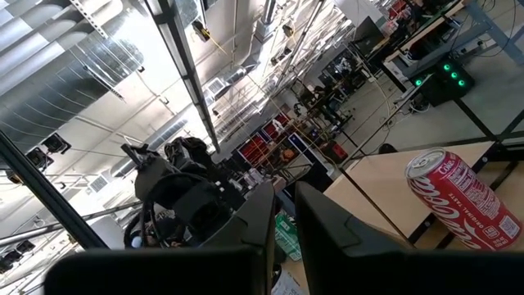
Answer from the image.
<question>What distance along the pointing axis separates the jaws from the red can? (in meters)</question>
<answer>Roughly 0.157m.</answer>
<question>Which way should you move, and how far in each direction, so you point directly at the red can? (in meters)</question>
<answer>0.213m to the right and 0.104m down, roughly.</answer>
